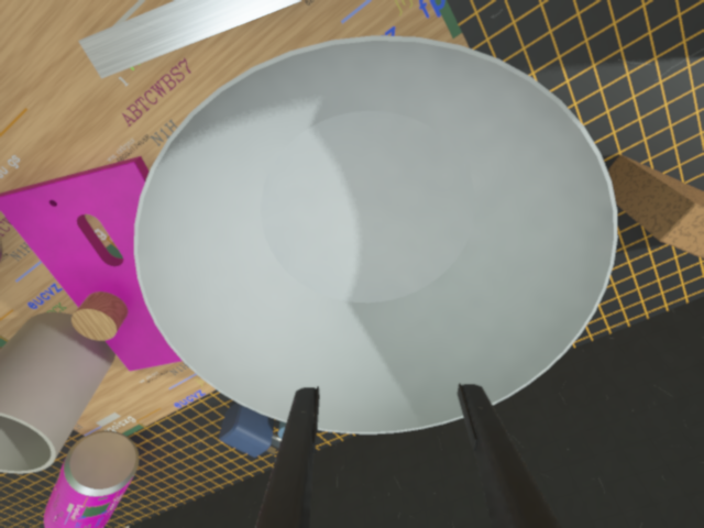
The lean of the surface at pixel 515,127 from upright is 31°.
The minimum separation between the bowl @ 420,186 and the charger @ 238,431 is 122 mm.
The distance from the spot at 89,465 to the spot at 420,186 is 410 mm.
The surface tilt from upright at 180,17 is 90°.
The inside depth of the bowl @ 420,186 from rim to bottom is 87 mm.
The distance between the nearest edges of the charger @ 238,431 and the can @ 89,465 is 103 mm.
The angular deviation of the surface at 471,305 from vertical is 38°.
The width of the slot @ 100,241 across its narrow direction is 17 mm.
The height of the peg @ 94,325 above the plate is 21 mm.
